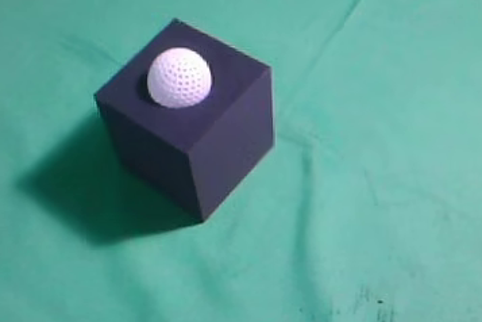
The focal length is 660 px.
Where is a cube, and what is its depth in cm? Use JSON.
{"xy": [205, 138], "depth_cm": 39.5}
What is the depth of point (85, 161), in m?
0.499
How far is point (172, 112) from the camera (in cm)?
40.4
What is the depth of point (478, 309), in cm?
39.3
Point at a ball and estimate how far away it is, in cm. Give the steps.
Location: (180, 79)
Opposite edges: (147, 77), (211, 77)
Span in the image = 211 - 147 = 64 px
True span: about 3.9 cm
Depth = focal length * true span / span in the image = 660 * 3.9 / 64 = 40.2 cm
